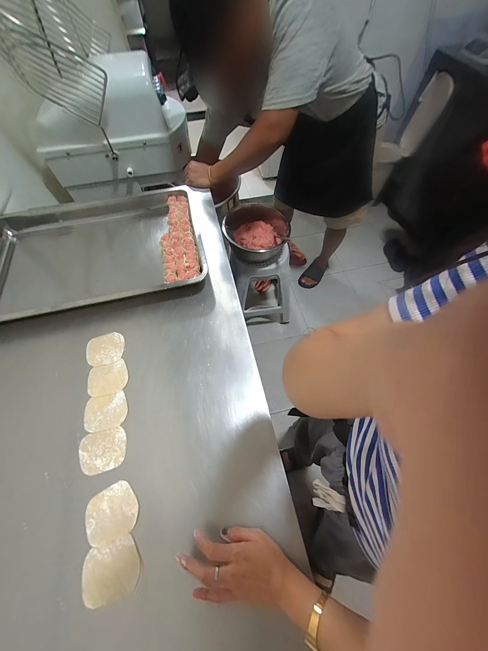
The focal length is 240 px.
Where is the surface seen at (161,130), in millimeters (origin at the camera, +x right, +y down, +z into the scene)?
(-324, -762, 944)

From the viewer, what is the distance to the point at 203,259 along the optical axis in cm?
63.0

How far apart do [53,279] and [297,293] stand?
50.31 inches

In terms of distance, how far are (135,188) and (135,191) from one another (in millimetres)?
11

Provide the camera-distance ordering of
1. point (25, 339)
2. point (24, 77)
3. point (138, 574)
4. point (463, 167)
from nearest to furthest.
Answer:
point (138, 574) → point (25, 339) → point (24, 77) → point (463, 167)

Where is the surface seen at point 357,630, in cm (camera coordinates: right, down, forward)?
(13.0, 35.2, 27.7)

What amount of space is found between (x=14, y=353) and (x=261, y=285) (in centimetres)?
127.2

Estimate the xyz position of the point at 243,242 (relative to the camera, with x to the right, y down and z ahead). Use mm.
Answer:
(-6, -374, 1082)

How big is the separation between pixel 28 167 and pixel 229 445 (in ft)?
3.947

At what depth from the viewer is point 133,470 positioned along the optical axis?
439mm

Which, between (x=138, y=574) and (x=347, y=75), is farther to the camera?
(x=347, y=75)

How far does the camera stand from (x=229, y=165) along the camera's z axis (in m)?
0.810

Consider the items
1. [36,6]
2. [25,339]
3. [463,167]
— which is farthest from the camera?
[463,167]

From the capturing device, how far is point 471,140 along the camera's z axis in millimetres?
919

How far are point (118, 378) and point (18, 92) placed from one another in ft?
4.101

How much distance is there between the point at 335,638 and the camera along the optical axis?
0.910 feet

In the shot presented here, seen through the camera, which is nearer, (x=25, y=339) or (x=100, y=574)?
(x=100, y=574)

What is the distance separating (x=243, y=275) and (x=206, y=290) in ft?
1.772

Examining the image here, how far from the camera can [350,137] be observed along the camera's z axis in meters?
0.998

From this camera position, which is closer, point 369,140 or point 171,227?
point 171,227

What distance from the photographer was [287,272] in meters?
1.164

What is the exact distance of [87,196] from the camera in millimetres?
985

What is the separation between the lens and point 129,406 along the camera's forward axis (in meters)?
0.494
